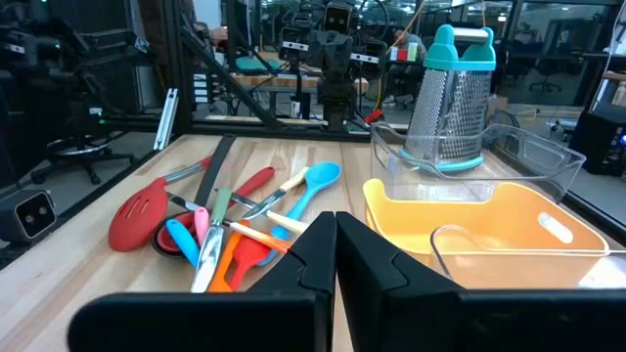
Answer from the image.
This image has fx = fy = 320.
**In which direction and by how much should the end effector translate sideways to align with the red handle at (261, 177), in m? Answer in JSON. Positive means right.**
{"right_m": -0.095}

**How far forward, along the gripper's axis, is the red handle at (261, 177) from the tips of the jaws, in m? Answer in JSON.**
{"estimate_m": 0.404}

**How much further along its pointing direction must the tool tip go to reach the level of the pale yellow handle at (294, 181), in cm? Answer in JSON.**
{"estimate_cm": 38.1}

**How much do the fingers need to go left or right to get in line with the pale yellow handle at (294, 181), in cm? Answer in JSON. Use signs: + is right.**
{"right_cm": -3.8}

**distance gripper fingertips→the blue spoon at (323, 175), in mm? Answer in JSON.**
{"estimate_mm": 420}

